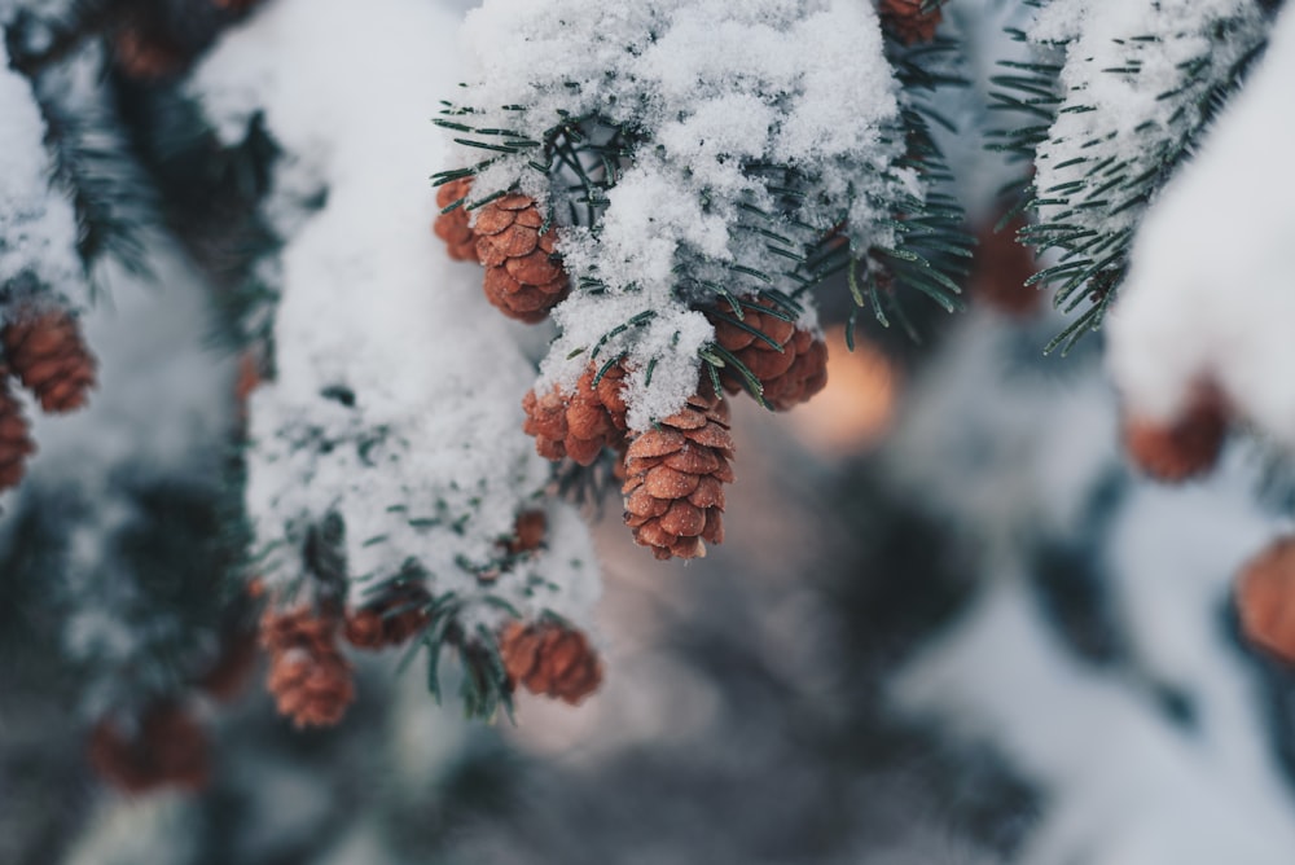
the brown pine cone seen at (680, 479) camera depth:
244 millimetres
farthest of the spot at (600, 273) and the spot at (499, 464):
the spot at (499, 464)
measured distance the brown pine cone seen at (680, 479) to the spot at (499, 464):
80 millimetres
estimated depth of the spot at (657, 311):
260 millimetres
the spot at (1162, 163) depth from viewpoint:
267 millimetres
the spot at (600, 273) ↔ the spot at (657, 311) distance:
16 millimetres
